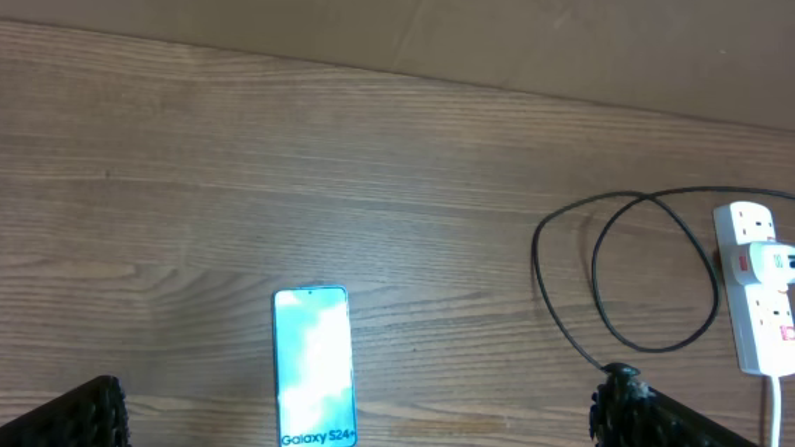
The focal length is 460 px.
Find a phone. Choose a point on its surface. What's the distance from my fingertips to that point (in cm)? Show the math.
Where the fingertips would meet: pixel (343, 401), depth ≈ 9.5 cm
Phone: pixel (310, 308), depth ≈ 46.5 cm
Forward = object depth − fingertip depth = 46.5 − 9.5 = 37.0 cm
Right of the fingertips ≈ -3.7 cm
Down from the fingertips ≈ 3.6 cm
Distance = √(forward² + right² + down²) = √(37.0² + (-3.7)² + 3.6²) = 37.4 cm
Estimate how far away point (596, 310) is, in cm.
52.7
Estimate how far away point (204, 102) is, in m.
0.504
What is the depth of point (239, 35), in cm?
50.3
